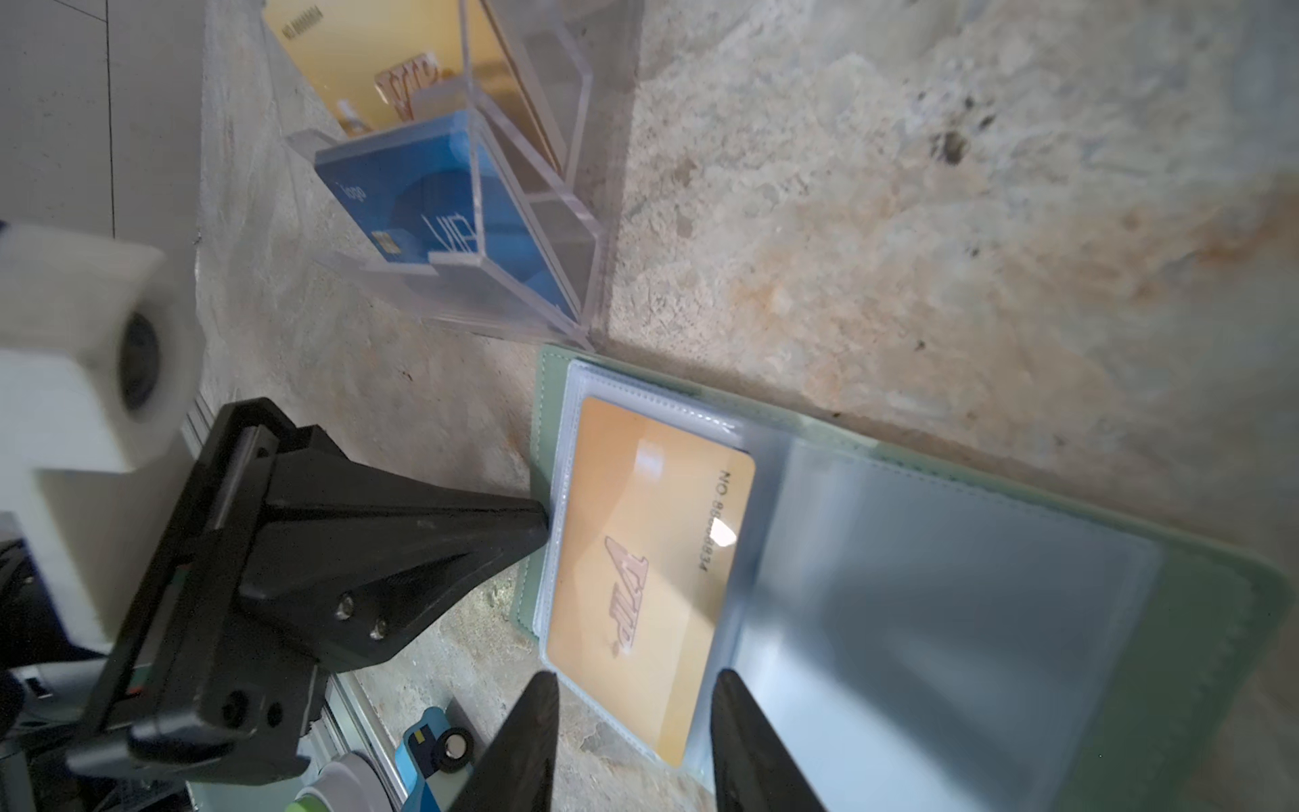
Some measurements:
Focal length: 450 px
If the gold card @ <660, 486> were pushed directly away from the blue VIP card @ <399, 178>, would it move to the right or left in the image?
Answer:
Right
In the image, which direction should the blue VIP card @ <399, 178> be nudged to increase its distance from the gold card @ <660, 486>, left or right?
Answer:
Left
